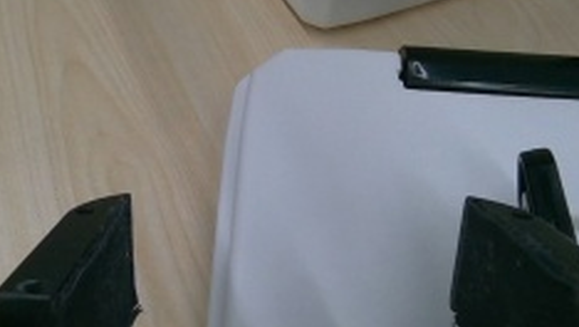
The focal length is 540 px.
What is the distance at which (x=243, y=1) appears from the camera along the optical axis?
23.6 cm

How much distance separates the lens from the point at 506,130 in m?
0.178

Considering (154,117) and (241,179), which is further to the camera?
(154,117)

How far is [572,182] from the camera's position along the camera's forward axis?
0.171m

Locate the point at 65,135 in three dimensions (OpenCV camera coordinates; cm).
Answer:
(-8.3, -1.1, 19.3)

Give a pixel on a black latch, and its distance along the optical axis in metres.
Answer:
(503,73), 0.187 metres

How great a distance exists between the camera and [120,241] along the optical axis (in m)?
0.091

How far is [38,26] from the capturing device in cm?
21.8

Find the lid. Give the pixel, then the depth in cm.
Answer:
(362, 266), 15.0 cm

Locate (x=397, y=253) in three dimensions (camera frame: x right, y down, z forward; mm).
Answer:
(30, 25, 152)

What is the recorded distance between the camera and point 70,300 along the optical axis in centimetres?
6.9

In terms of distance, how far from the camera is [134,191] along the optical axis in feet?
0.605

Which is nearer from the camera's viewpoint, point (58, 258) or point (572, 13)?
point (58, 258)

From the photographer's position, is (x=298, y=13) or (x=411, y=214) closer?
(x=411, y=214)

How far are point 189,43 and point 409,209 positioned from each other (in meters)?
0.116

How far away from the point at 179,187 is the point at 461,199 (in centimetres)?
9.2

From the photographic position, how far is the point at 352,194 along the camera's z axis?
6.32 inches

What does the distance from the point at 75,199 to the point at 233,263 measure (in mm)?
69
